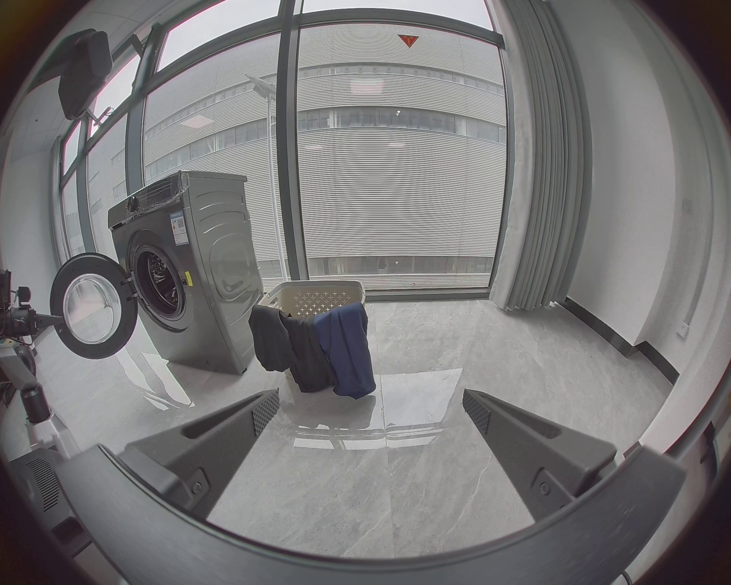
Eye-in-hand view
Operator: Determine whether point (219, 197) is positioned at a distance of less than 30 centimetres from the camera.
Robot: no
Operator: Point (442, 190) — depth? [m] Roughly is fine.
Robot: 1.16 metres from the camera.
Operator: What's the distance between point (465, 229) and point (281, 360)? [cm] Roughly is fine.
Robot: roughly 137 centimetres
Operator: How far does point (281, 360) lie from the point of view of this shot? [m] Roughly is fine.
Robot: Close to 0.60 metres.
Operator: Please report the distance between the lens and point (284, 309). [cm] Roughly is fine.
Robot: Estimated at 84 centimetres.
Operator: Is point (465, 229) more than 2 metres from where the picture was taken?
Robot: no
